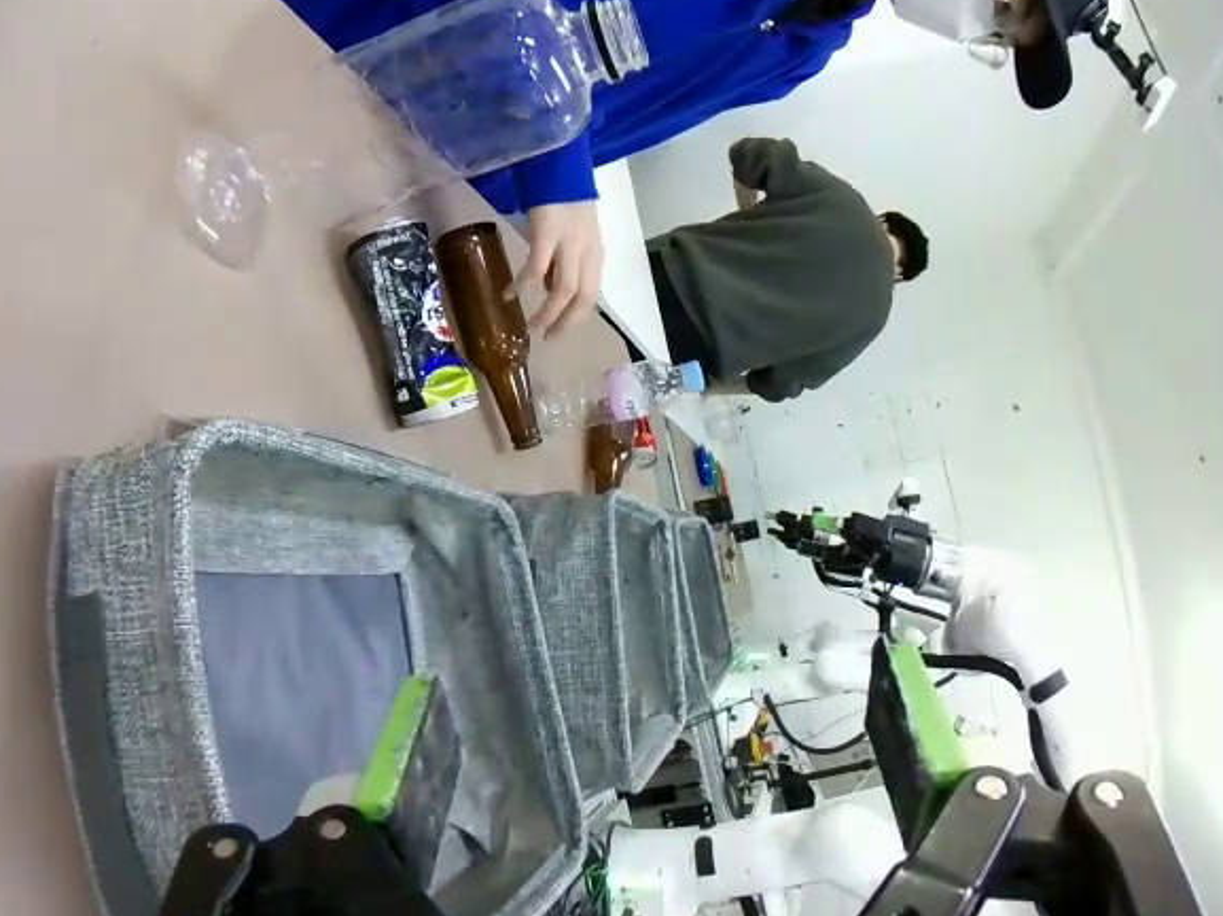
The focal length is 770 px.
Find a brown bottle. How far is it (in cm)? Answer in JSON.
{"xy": [473, 263], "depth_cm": 60.0}
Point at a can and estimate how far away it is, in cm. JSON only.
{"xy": [393, 268], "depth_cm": 45.0}
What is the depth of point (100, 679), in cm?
19.4
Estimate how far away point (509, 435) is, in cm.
65.1
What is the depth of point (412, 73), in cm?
29.5
